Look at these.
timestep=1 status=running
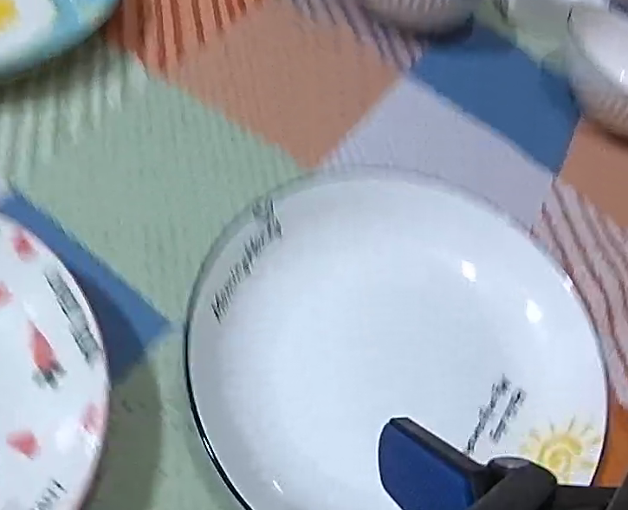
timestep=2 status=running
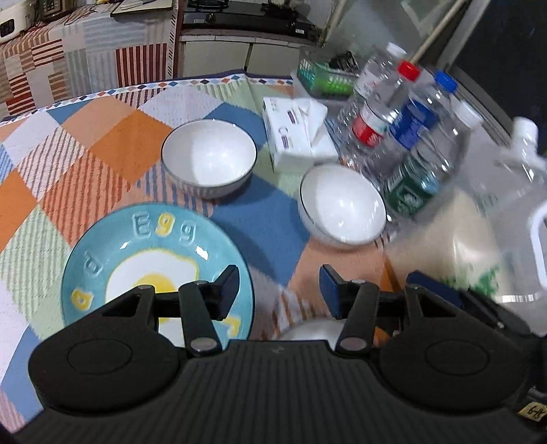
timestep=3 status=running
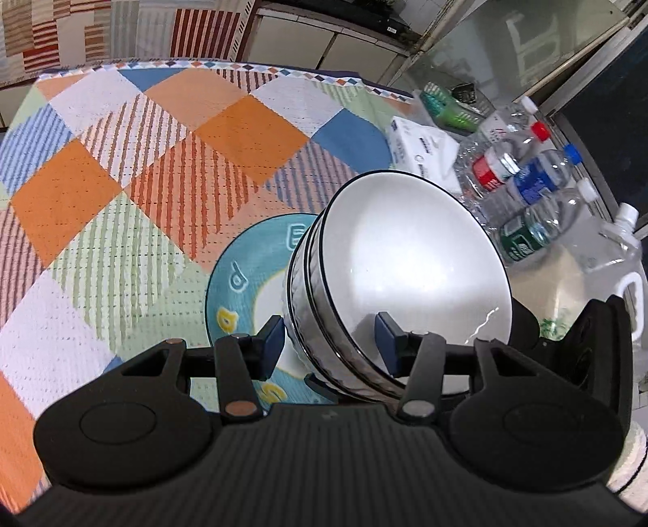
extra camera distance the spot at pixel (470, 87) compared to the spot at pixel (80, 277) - 28.0 cm
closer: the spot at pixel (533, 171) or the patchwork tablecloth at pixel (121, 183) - The patchwork tablecloth at pixel (121, 183)
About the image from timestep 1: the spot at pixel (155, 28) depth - 40.5 cm
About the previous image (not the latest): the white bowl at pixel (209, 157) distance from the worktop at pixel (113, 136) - 18.0 cm
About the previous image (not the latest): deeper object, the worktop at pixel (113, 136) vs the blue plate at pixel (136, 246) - The worktop
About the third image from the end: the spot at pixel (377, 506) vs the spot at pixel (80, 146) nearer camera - The spot at pixel (377, 506)
